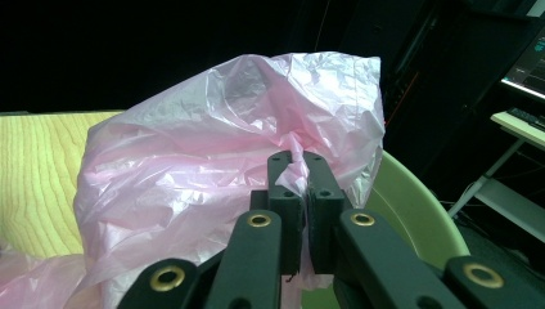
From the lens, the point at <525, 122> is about 1235mm away.
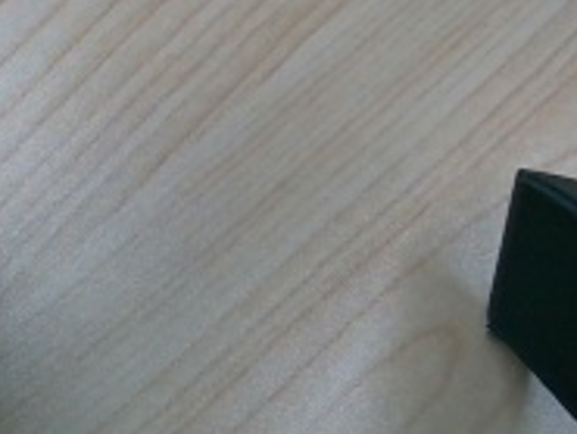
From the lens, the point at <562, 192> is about 89mm away.
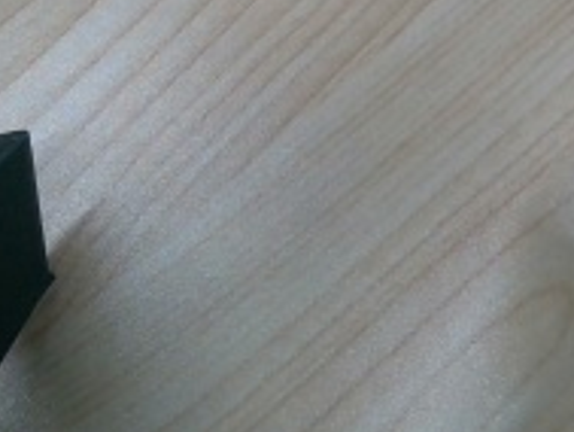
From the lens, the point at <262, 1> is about 116mm away.
